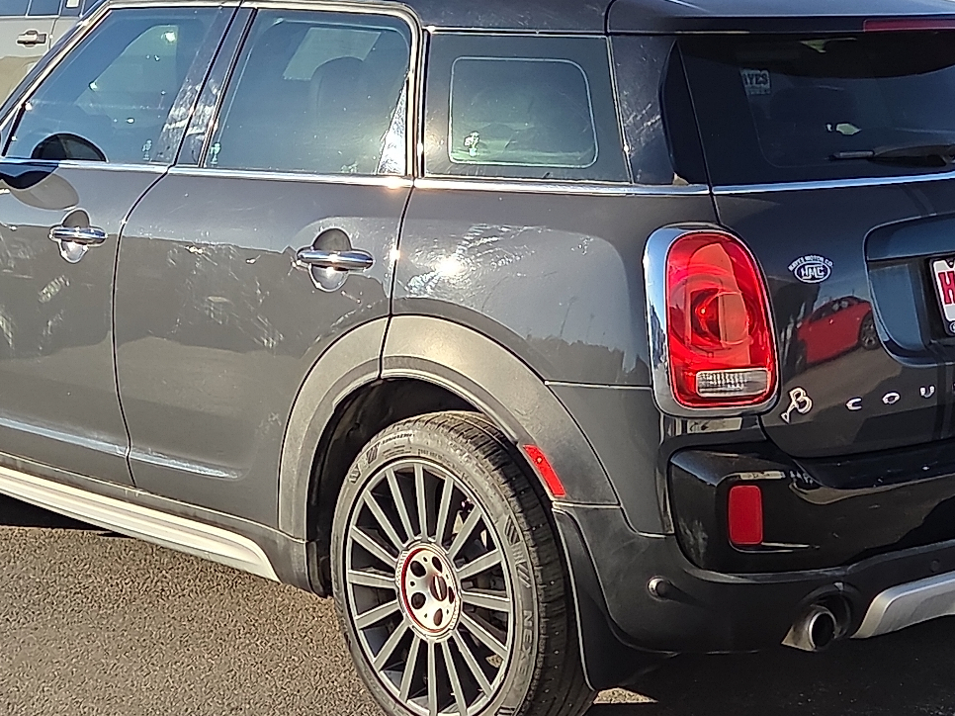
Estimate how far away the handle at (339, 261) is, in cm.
444.6
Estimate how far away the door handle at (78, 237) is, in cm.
518.4
